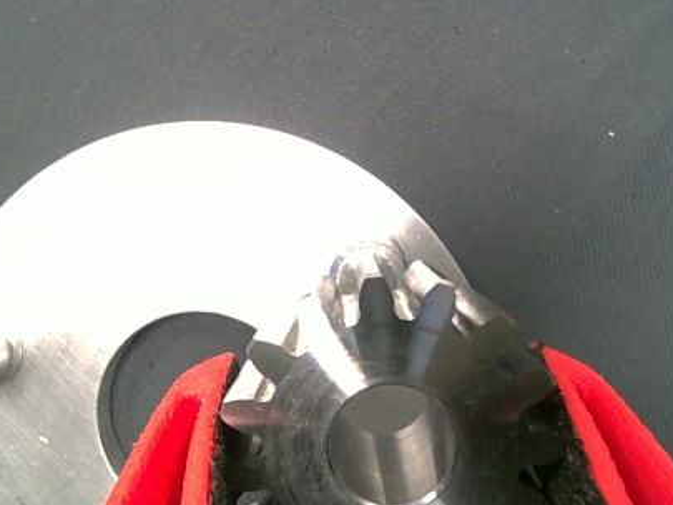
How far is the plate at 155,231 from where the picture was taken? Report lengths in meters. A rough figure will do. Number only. 0.14
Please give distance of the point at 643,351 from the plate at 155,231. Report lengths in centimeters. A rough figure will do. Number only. 11
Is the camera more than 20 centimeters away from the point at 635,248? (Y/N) N
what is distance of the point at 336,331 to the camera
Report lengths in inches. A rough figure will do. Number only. 3
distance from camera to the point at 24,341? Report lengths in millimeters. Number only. 145
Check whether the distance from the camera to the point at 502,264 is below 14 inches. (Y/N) Y
